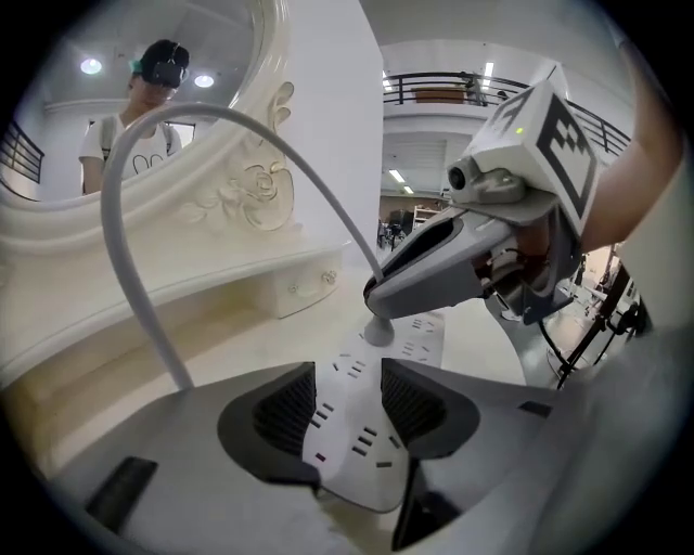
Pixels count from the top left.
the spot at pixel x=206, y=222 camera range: 18.3 cm
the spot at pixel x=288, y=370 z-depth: 8.0 cm
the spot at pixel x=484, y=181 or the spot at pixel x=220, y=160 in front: the spot at pixel x=484, y=181
